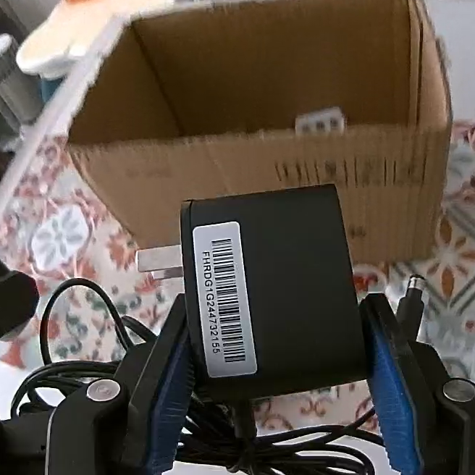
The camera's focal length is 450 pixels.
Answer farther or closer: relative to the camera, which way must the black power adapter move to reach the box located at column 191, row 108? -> farther
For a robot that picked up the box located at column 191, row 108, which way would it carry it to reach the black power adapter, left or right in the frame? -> right
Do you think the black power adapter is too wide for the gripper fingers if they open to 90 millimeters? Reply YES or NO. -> NO
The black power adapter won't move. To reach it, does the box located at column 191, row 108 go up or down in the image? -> down
